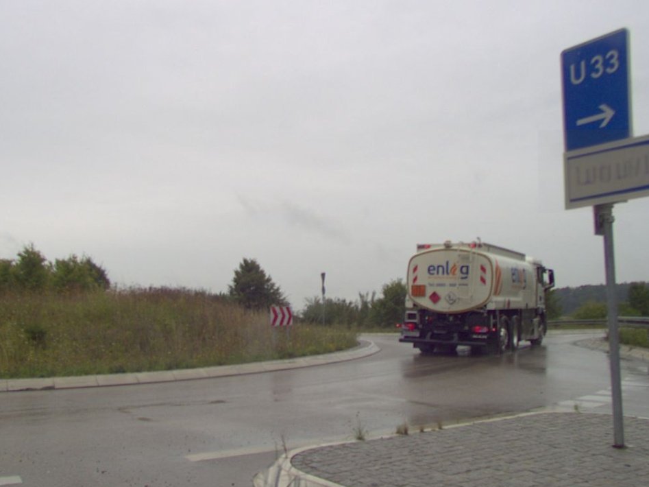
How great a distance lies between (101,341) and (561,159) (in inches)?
487

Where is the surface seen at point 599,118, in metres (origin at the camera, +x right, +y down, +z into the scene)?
(2.30, -1.01, 6.20)

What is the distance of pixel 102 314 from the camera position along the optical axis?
17.8m

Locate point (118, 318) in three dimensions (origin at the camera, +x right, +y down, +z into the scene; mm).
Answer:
(-5465, 1938, 17570)

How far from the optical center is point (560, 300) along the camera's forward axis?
20.6 feet

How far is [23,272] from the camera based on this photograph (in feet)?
67.7

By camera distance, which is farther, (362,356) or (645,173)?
(362,356)

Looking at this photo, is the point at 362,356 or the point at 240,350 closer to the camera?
the point at 240,350

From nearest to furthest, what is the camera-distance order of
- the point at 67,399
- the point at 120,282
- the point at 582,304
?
1. the point at 67,399
2. the point at 120,282
3. the point at 582,304

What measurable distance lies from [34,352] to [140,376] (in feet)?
11.3

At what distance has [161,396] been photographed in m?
10.8

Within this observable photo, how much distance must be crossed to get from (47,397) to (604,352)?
1557 centimetres

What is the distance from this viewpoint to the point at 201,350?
1687 cm

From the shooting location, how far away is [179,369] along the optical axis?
45.6 ft

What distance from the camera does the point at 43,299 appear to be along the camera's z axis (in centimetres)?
1948

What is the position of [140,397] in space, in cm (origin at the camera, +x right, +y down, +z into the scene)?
(-295, 240, 1055)

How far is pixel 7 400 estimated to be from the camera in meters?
10.9

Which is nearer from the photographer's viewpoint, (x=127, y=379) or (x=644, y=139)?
(x=644, y=139)

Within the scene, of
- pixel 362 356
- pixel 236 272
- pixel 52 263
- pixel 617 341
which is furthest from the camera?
pixel 236 272

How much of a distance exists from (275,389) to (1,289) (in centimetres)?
1296

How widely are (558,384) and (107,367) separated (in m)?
9.58

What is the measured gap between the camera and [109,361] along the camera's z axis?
1362 cm

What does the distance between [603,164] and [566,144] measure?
0.43 meters
